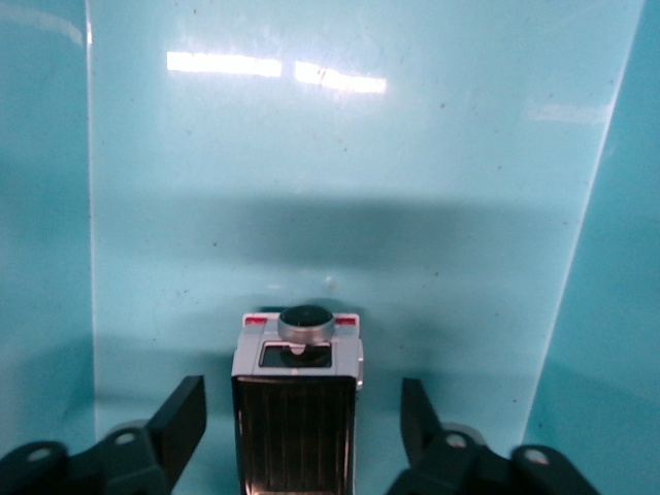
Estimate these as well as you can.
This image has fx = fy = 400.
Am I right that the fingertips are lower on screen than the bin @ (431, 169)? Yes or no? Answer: Yes.
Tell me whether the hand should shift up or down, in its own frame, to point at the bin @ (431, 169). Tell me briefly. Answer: The gripper should go up.
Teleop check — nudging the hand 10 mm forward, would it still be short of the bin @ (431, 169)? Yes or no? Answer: Yes.
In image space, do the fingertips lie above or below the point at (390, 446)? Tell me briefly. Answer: In the photo, the fingertips are above the point at (390, 446).
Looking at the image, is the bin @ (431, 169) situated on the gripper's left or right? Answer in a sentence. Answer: To line up with the bin @ (431, 169), the gripper must shift right.
